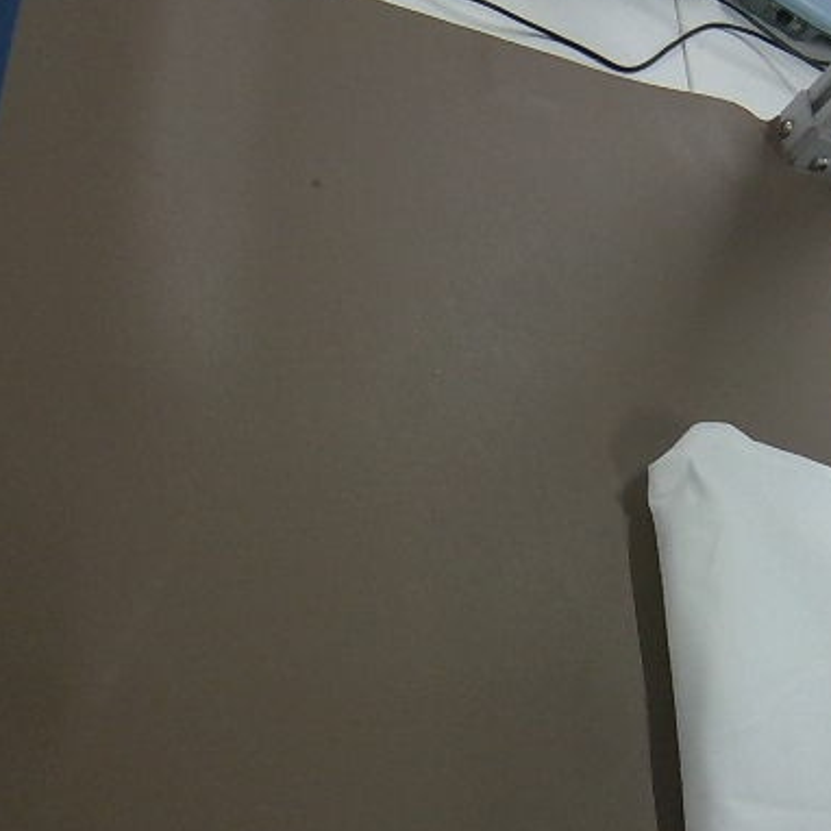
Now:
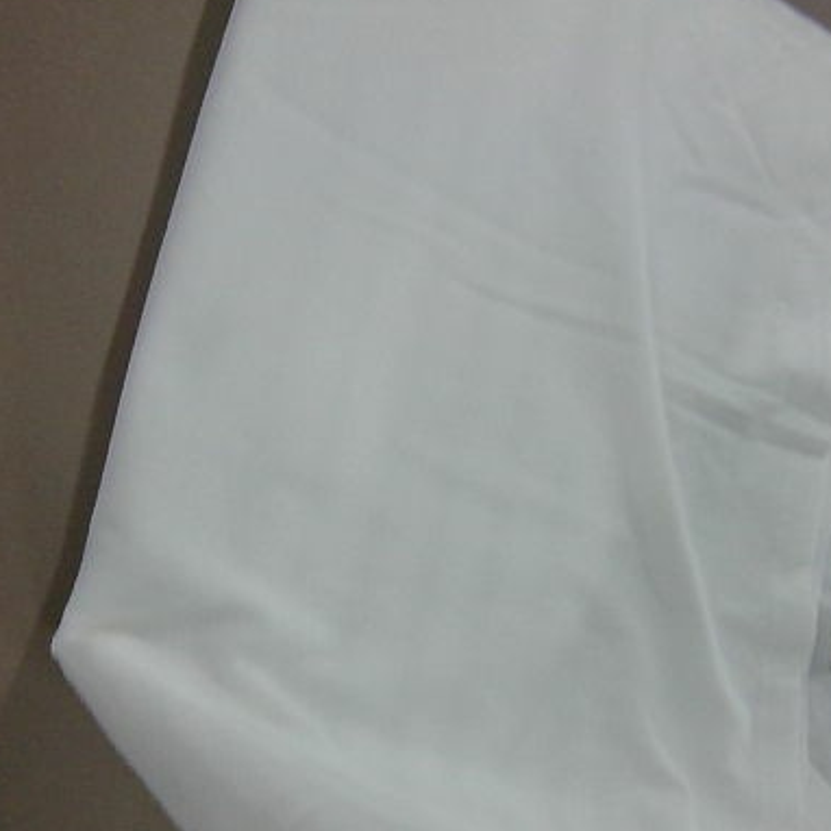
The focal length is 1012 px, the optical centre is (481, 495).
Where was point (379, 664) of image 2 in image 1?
out of view
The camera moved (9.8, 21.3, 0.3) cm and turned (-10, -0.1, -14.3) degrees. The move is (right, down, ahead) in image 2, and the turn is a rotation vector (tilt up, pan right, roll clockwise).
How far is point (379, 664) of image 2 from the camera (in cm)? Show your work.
In image 1: out of view, so can't triangulate
Depth by eye ≈ 32.7 cm
